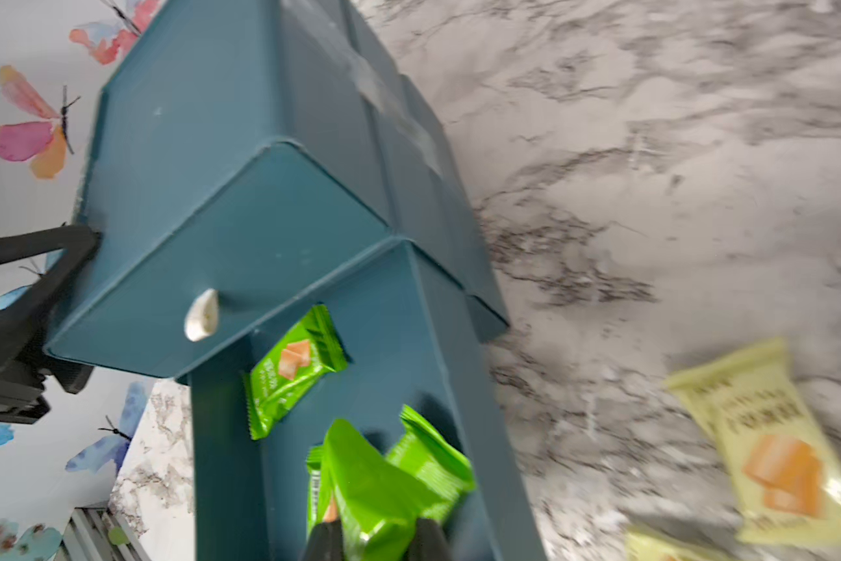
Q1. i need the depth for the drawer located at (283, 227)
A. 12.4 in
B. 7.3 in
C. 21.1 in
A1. B. 7.3 in

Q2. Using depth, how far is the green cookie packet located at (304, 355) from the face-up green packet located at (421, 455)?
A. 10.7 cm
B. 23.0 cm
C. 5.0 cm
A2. A. 10.7 cm

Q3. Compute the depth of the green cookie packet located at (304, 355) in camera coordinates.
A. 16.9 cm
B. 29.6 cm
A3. B. 29.6 cm

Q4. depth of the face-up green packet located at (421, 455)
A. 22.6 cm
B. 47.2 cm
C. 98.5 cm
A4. A. 22.6 cm

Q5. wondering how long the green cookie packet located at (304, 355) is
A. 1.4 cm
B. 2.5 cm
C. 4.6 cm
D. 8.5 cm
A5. D. 8.5 cm

